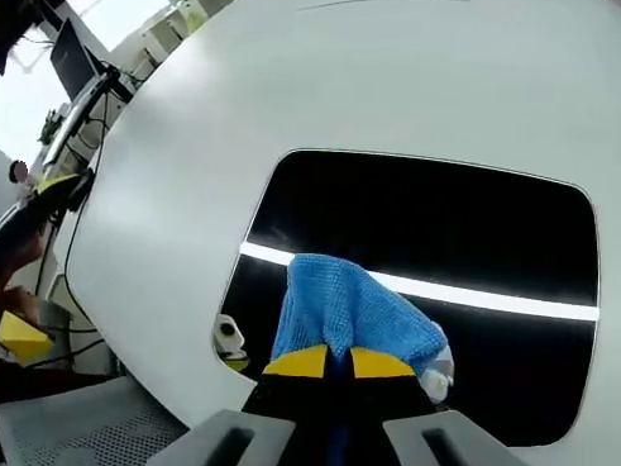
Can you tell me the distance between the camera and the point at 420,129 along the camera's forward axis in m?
0.171

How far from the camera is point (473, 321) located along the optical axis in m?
0.110

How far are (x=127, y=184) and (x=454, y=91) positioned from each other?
1.322 feet

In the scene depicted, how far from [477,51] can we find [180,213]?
1.120ft

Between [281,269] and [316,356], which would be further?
[281,269]

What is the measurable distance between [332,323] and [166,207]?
21.2 cm

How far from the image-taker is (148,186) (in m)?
0.273

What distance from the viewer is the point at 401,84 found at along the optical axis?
0.646 feet

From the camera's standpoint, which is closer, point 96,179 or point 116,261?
point 116,261

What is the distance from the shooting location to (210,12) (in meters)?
2.439

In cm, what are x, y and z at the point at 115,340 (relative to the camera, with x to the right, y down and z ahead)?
(-20.2, 11.1, 20.4)

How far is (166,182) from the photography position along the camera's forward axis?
0.846 feet

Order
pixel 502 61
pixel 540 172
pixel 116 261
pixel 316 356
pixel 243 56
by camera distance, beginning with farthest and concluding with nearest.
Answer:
pixel 243 56, pixel 116 261, pixel 502 61, pixel 540 172, pixel 316 356

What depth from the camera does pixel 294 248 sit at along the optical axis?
0.164 metres

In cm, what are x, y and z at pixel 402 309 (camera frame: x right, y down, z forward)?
(3.9, 3.3, 10.5)

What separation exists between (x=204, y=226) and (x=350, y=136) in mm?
137

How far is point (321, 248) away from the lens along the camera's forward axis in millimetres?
157

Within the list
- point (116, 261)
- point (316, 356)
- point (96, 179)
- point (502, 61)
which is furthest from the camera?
point (96, 179)

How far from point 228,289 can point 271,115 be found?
164mm

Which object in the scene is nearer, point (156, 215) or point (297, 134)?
point (297, 134)

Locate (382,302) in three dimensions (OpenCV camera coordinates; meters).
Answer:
(0.031, 0.030, 0.110)

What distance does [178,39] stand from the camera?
10.518 feet

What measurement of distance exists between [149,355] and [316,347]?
170mm
